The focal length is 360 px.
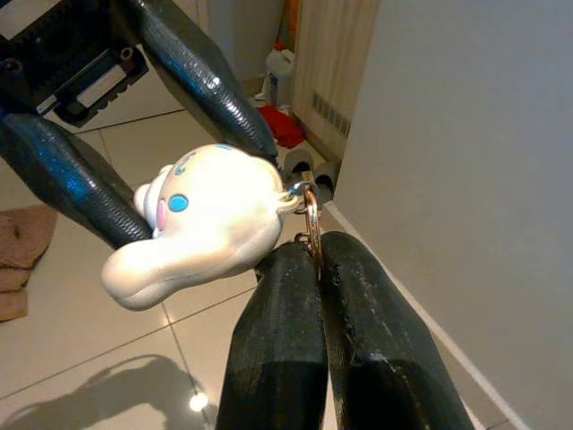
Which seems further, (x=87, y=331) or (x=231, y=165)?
(x=87, y=331)

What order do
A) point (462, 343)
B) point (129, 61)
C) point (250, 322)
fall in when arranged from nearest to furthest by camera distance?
1. point (250, 322)
2. point (129, 61)
3. point (462, 343)

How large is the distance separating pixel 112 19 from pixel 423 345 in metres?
0.136

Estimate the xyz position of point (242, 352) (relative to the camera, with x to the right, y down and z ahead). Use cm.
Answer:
(-0.7, 2.4, 6.1)

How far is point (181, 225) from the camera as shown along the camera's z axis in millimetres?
86

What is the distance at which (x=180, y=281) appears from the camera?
0.281ft

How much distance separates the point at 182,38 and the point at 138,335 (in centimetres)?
90.5

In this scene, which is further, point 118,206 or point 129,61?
point 129,61

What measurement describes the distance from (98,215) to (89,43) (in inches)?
2.61

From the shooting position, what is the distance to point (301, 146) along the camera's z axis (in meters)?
1.283

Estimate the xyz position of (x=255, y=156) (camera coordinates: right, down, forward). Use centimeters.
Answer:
(-0.9, -1.6, 10.4)

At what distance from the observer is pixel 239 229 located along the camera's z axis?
0.284 feet

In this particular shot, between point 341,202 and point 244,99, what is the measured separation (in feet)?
2.917

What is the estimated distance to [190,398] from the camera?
80.3 cm

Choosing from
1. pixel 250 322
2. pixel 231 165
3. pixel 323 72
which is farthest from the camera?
pixel 323 72

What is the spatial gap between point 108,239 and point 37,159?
3.3 cm

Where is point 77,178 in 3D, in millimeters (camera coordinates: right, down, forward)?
(-59, -10, 102)

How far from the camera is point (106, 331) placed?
87.6 centimetres

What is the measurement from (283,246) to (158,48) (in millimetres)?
75

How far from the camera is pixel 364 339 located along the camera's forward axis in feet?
0.194

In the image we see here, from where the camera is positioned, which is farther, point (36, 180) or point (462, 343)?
point (462, 343)

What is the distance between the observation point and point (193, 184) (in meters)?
0.089

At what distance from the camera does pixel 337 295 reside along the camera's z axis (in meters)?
0.072
